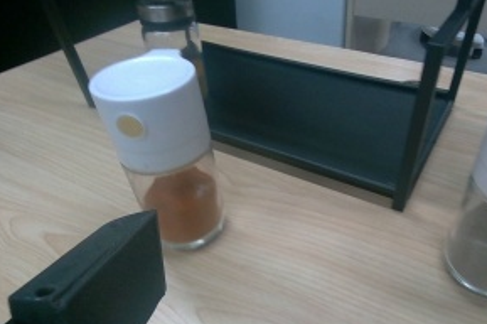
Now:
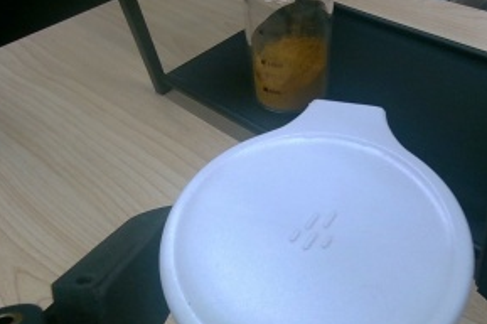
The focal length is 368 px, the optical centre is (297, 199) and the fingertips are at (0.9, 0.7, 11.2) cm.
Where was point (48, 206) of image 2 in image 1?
[12, 174]
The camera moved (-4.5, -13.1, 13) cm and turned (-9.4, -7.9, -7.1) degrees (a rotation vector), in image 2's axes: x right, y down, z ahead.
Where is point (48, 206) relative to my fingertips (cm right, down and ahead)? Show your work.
In image 1: (12, 174)
Lens distortion: small
With the camera's turn undone = (12, 174) rotated by (9.4, 7.9, 7.1) degrees = (87, 87)
Parallax in y = 87 - 206 = -119 px
Pixels from centre = 87 - 199 = -112 px
Depth = (focal length * move down - pixels from centre * move ahead) / parallax = (368 * (-13.1) - (-112) * 13) / (-119) = (-4820.8 - (-1456)) / (-119) = -3364.8 / (-119) = 28.3 cm
Right of the camera ~ -19.5 cm
Down from the camera ~ 0.6 cm
Offset = (right, down, depth) - fingertips = (-19.5, 0.6, 28.3) - (0.9, 0.7, 11.2) = (-20.4, -0.1, 17.1) cm
Is that point where the fingertips would close? no
